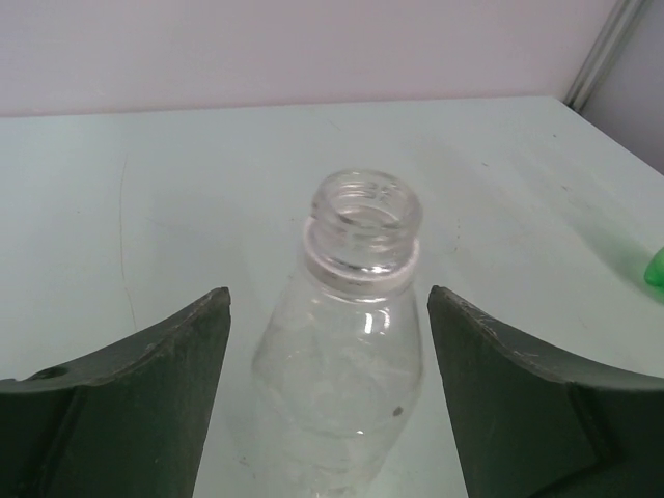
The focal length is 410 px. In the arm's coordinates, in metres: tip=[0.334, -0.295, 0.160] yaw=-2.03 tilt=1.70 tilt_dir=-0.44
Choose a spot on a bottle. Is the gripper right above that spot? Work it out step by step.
Bottle: pixel (337, 363)
Spot straight below the gripper: (305, 452)
Gap right in the image ≈ 0.020 m
Gap up in the image ≈ 0.062 m
Image right, in the arm's axes = (cos(yaw), sin(yaw)) = (cos(-2.03), sin(-2.03)) = (-0.443, -0.896)
Image up, in the arm's axes = (-sin(yaw), cos(yaw)) = (0.896, -0.443)
Move = gap right · image right + gap up · image up = 0.020 · (-0.443, -0.896) + 0.062 · (0.896, -0.443) = (0.047, -0.045) m
Target = tip + move = (0.334, -0.295) + (0.047, -0.045) = (0.381, -0.340) m
Length of the move = √(0.047² + (-0.045)²) = 0.065 m
Lined up (within 0.02 m)? 0.065 ≥ 0.02, so no
